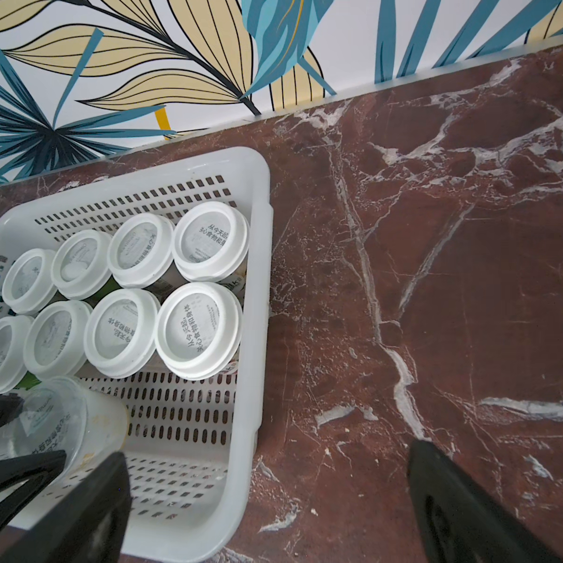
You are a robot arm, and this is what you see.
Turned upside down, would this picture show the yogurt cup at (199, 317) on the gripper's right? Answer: yes
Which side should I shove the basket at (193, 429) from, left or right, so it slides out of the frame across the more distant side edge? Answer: left
